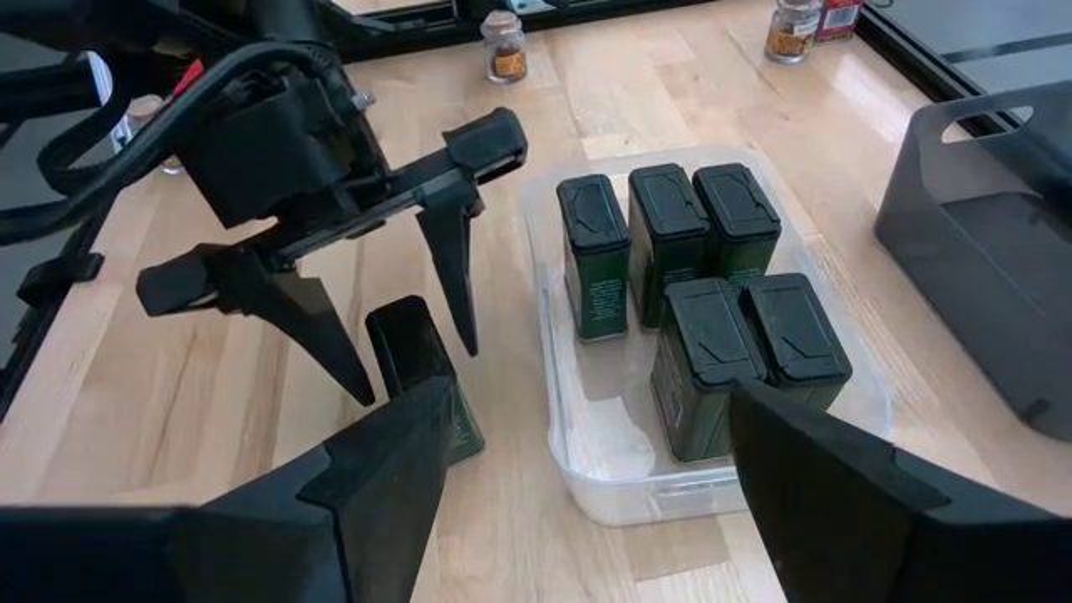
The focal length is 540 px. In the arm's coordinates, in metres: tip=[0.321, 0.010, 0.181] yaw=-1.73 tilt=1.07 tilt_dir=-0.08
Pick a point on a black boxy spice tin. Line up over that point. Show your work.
Black boxy spice tin: at (746, 223)
Where the gripper would land: (618, 599)
Gap right in the picture ≈ 0.083 m
Gap up in the picture ≈ 0.151 m
Picture right, in the arm's axes = (cos(yaw), sin(yaw)) = (cos(-1.73), sin(-1.73)) = (-0.159, -0.987)
Picture up, in the arm's axes = (-sin(yaw), cos(yaw)) = (0.987, -0.159)
Move = gap right × picture right + gap up × picture up = 0.083 × (-0.159, -0.987) + 0.151 × (0.987, -0.159) = (0.136, -0.106) m
Target = tip + move = (0.321, 0.010) + (0.136, -0.106) = (0.457, -0.096) m
Length of the move = √(0.136² + (-0.106)²) = 0.172 m
Lined up before the move (within 0.02 m)? 0.172 ≥ 0.02, so no
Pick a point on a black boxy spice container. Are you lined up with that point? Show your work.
Black boxy spice container: at (709, 354)
Where the gripper would land: (618, 599)
Gap right in the picture ≈ 0.049 m
Gap up in the picture ≈ 0.075 m
Picture right, in the arm's axes = (cos(yaw), sin(yaw)) = (cos(-1.73), sin(-1.73)) = (-0.159, -0.987)
Picture up, in the arm's axes = (-sin(yaw), cos(yaw)) = (0.987, -0.159)
Move = gap right × picture right + gap up × picture up = 0.049 × (-0.159, -0.987) + 0.075 × (0.987, -0.159) = (0.066, -0.060) m
Target = tip + move = (0.321, 0.010) + (0.066, -0.060) = (0.387, -0.050) m
Length of the move = √(0.066² + (-0.060)²) = 0.089 m
Lined up (within 0.02 m)? 0.089 ≥ 0.02, so no
